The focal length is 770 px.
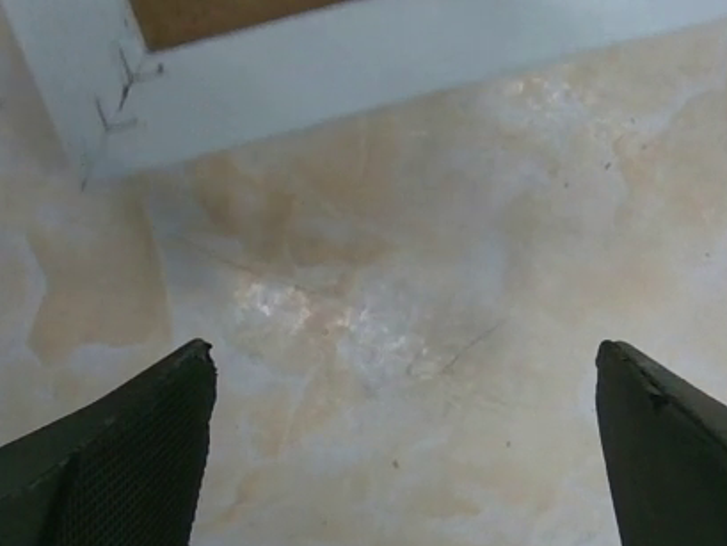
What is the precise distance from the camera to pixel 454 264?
17.0 centimetres

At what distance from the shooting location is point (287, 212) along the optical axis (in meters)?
0.162

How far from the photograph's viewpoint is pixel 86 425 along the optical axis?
0.103 meters

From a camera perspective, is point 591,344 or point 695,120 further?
point 591,344

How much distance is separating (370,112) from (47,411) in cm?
10.0

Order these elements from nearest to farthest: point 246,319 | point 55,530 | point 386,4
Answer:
point 55,530, point 386,4, point 246,319

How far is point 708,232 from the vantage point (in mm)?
171

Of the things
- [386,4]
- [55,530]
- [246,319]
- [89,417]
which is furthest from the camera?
[246,319]

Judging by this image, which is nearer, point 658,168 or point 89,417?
point 89,417

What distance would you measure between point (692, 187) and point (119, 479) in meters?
0.132

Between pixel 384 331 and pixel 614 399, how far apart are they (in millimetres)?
57

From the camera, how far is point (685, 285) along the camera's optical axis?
0.177 meters

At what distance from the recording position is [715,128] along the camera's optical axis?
16.1 cm

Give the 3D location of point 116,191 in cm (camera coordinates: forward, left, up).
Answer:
(15.8, 5.0, 1.7)

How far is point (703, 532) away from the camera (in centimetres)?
9.3

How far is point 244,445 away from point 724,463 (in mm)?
121

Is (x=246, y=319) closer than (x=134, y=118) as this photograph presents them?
No

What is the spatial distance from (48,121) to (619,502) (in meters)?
0.127

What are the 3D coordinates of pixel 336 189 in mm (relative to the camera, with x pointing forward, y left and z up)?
(161, 5, 18)

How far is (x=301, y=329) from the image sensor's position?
175mm

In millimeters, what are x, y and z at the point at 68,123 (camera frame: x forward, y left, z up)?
(152, 57, 29)

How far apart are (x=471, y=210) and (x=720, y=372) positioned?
80mm

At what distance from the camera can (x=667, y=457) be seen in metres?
0.107
